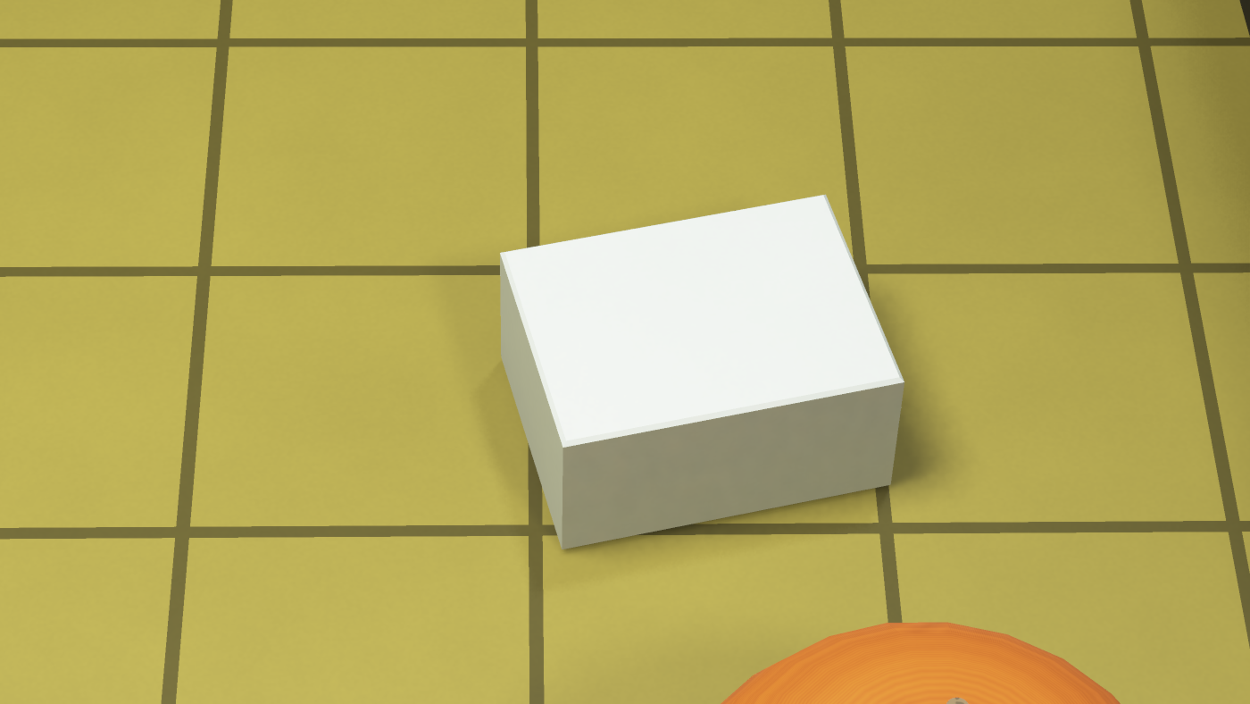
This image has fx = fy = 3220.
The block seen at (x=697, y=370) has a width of 5.3 centimetres.
